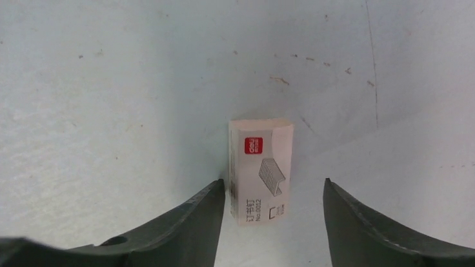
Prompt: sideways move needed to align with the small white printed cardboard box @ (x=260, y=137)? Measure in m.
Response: left by 0.005 metres

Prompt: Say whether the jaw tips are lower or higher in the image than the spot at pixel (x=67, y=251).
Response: higher

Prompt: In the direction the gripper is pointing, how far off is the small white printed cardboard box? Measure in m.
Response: 0.008 metres

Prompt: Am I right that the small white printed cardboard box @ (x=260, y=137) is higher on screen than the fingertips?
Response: yes

